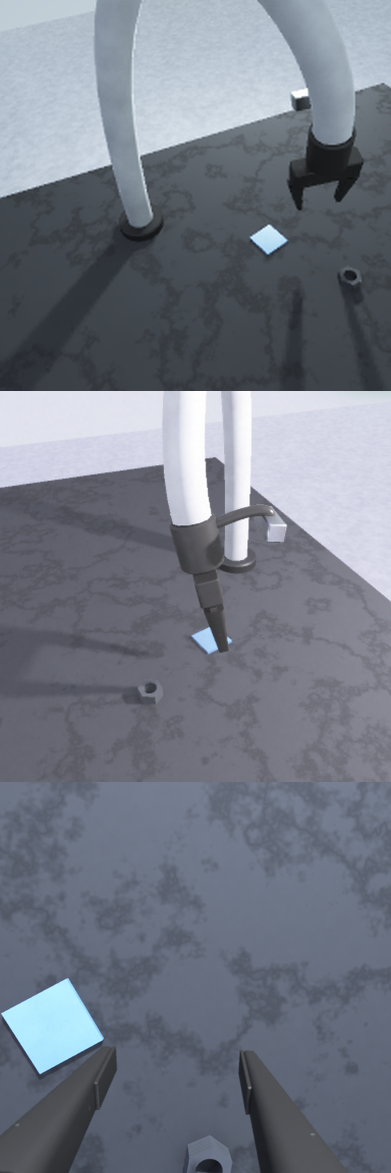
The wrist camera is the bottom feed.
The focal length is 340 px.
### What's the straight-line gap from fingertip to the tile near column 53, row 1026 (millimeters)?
About 115 mm.

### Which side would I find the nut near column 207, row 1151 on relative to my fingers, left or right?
Right.

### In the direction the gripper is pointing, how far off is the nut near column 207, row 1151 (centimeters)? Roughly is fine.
About 5 cm.

